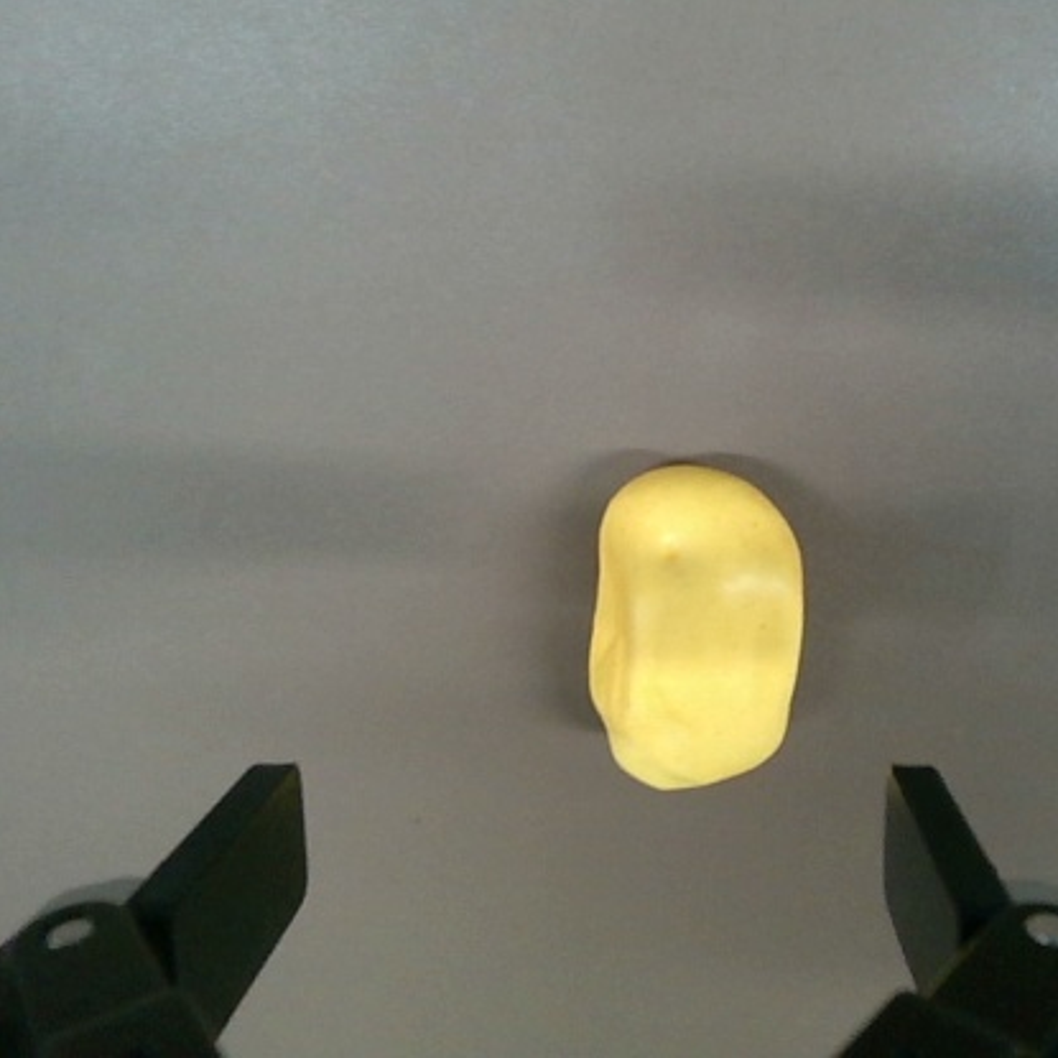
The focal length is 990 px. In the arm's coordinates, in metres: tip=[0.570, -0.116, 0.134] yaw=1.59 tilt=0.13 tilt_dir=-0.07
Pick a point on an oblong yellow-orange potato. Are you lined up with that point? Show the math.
Oblong yellow-orange potato: at (697, 613)
Spot straight below the gripper: (621, 617)
Offset right in the image ≈ 0.019 m
Offset up in the image ≈ 0.003 m
Image right, in the arm's axes = (cos(yaw), sin(yaw)) = (cos(1.59), sin(1.59)) = (-0.019, 1.000)
Image up, in the arm's axes = (-sin(yaw), cos(yaw)) = (-1.000, -0.019)
Move = offset right · image right + offset up · image up = 0.019 · (-0.019, 1.000) + 0.003 · (-1.000, -0.019) = (-0.003, 0.019) m
New position = tip + move = (0.570, -0.116) + (-0.003, 0.019) = (0.567, -0.097) m
Distance to move = √((-0.003)² + 0.019²) = 0.019 m
Lined up (within 0.02 m)? 0.019 < 0.02, so yes
